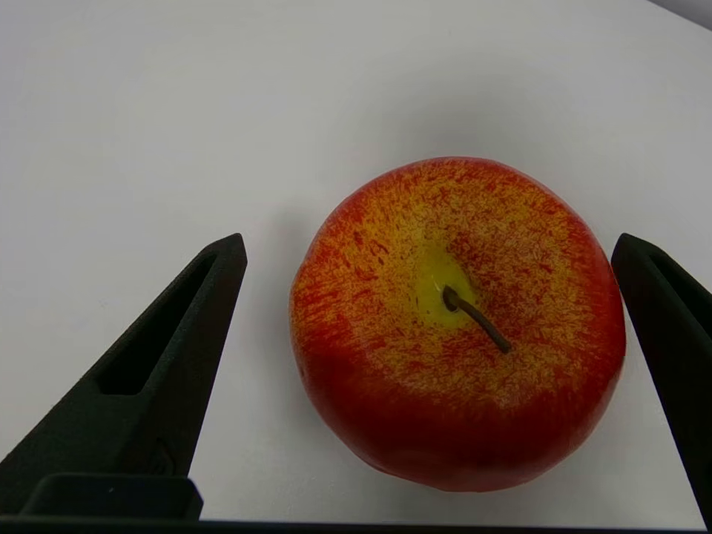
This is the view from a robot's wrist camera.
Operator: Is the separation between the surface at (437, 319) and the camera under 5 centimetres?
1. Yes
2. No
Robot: 2. No
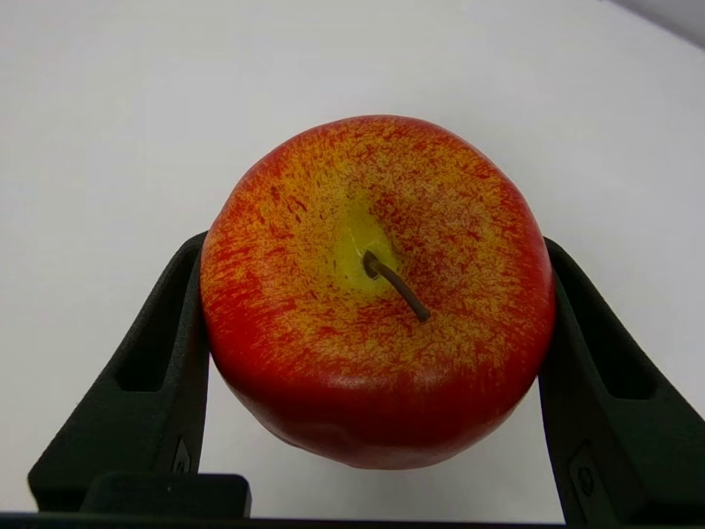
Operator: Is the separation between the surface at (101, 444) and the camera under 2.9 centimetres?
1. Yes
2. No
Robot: 2. No
